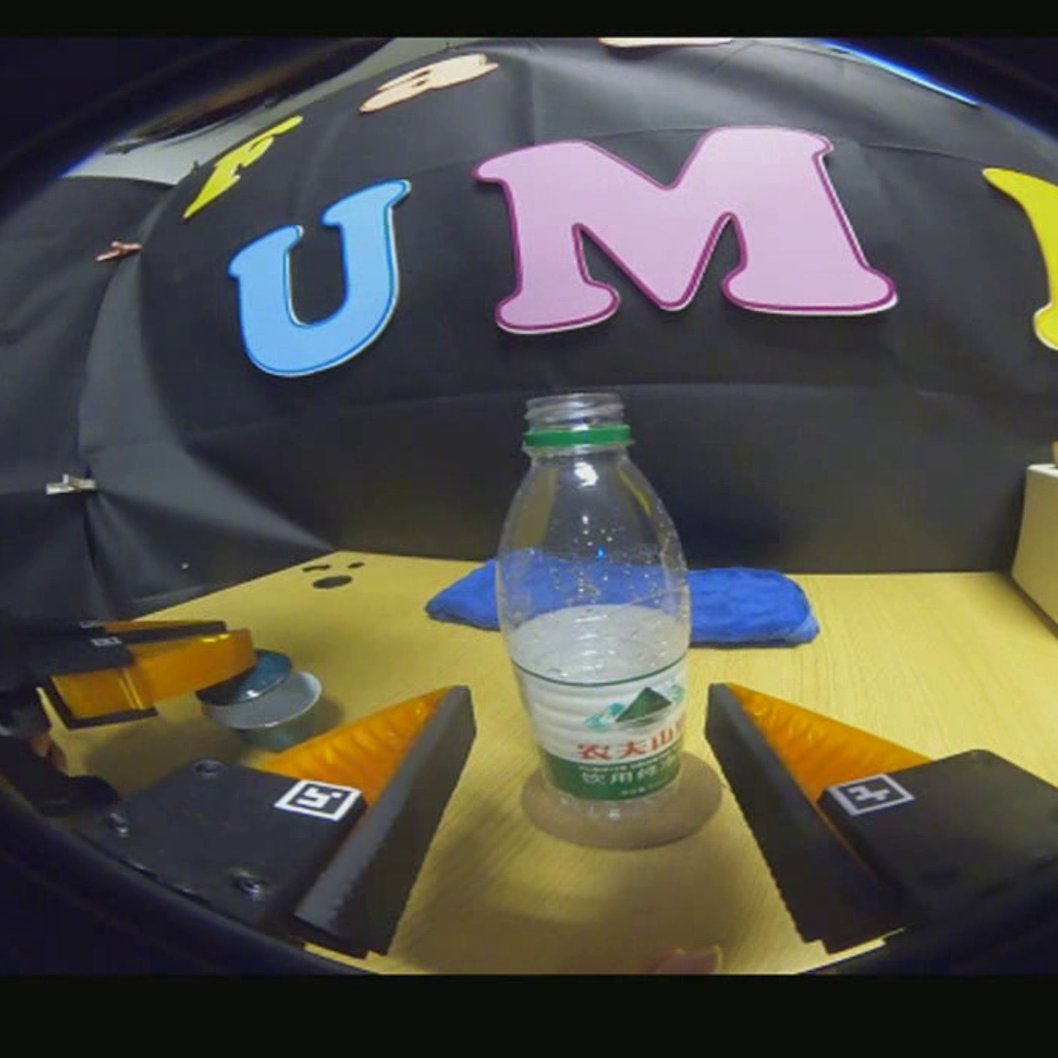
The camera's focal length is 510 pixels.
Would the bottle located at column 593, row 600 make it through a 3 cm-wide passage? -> no
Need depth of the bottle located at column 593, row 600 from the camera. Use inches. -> 6.6
